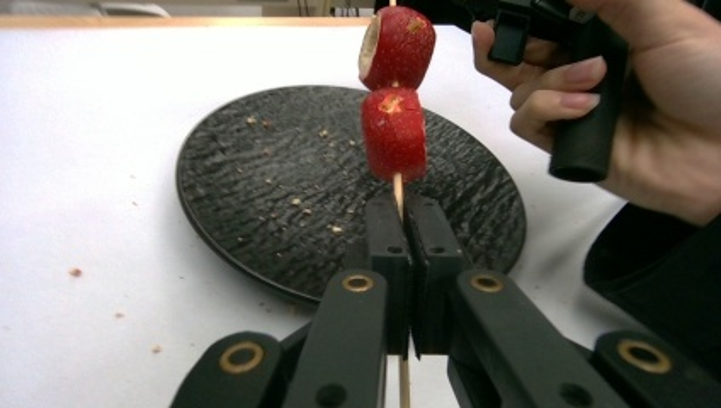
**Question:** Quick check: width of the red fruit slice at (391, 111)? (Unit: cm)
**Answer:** 1.8 centimetres

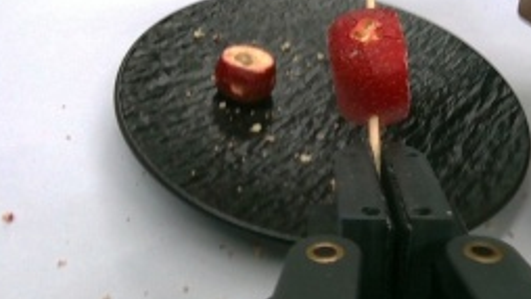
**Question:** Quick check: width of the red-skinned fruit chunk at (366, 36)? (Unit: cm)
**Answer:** 1.8 centimetres

